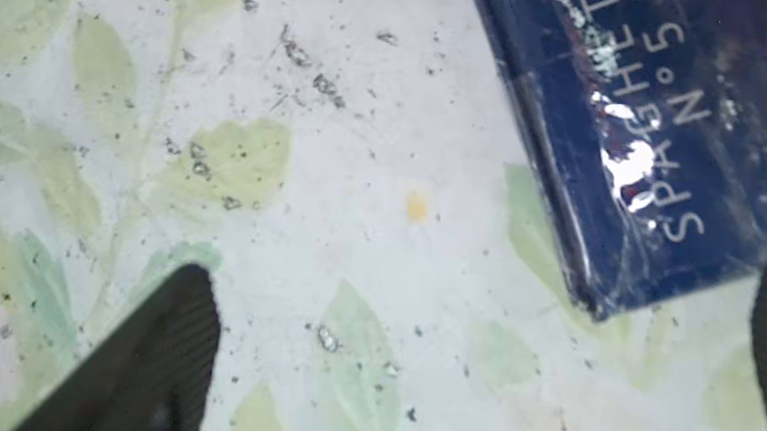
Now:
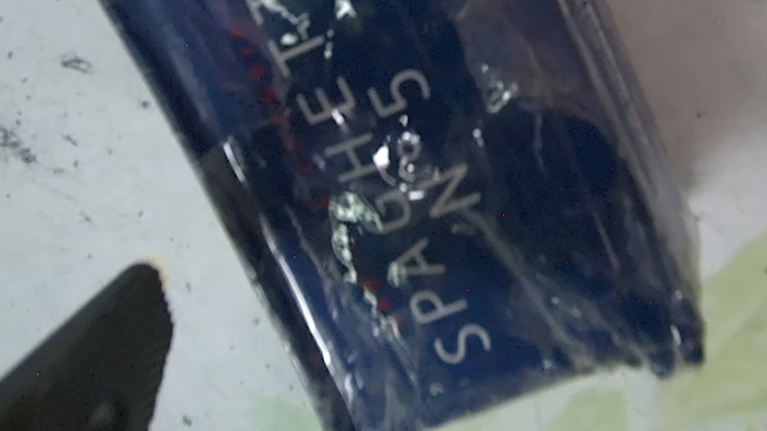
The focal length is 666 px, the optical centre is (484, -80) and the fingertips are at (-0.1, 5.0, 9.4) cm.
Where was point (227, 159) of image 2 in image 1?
[531, 82]
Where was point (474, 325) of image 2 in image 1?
[694, 213]
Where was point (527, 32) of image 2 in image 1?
[748, 9]
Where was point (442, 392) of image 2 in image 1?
[663, 266]
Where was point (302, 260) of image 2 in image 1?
[576, 154]
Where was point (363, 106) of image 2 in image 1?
[637, 44]
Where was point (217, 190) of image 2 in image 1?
[519, 102]
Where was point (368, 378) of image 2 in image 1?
[607, 253]
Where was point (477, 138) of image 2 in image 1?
[711, 73]
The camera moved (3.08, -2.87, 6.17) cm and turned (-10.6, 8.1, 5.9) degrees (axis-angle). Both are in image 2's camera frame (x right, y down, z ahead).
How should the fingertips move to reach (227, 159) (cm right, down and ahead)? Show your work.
Match in image 1: (531, 82)
Lens distortion: small
With the camera's turn undone = (531, 82) rotated by (10.6, -8.1, -5.9) degrees = (446, -45)
Parallax in x = 446 - 227 = 219 px
Pixels from centre = 446 - 484 = -38 px
Depth = (focal length · move right - pixels from centre · move ahead) / parallax = (666 · 3.08 - (-38) · 6.17) / 219 = (2051.28 - (-234.46)) / 219 = 2285.74 / 219 = 10.4 cm
Right of the camera ≈ -4.0 cm
Down from the camera ≈ 3.5 cm
Offset = (right, down, depth) - fingertips = (-4.0, 3.5, 10.4) - (-0.1, 5.0, 9.4) = (-3.9, -1.5, 1.0) cm
Is that point where the fingertips would close? no
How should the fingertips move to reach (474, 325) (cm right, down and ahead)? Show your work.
Match in image 1: (694, 213)
Lens distortion: small
With the camera's turn undone = (694, 213) rotated by (10.6, -8.1, -5.9) degrees = (606, 52)
Parallax in y = 52 - 325 = -273 px
Pixels from centre = 52 - (-80) = 132 px
Depth = (focal length · move down - pixels from centre · move ahead) / parallax = (666 · (-2.87) - 132 · 6.17) / (-273) = (-1911.42 - 814.44) / (-273) = -2725.86 / (-273) = 10.0 cm
Right of the camera ≈ -0.1 cm
Down from the camera ≈ 5.7 cm
Offset = (right, down, depth) - fingertips = (-0.1, 5.7, 10.0) - (-0.1, 5.0, 9.4) = (0.0, 0.7, 0.6) cm
Is that point where the fingertips would close? yes
